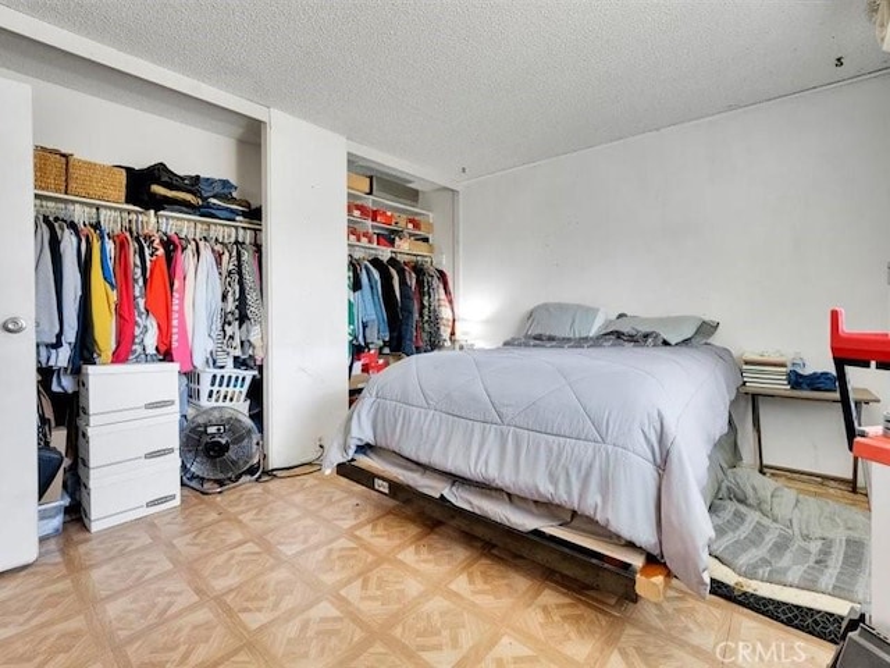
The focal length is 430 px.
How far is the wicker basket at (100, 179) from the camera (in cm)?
229.5
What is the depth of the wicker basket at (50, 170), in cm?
217.1
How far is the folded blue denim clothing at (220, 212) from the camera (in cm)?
278.5
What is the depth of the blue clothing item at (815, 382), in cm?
246.1
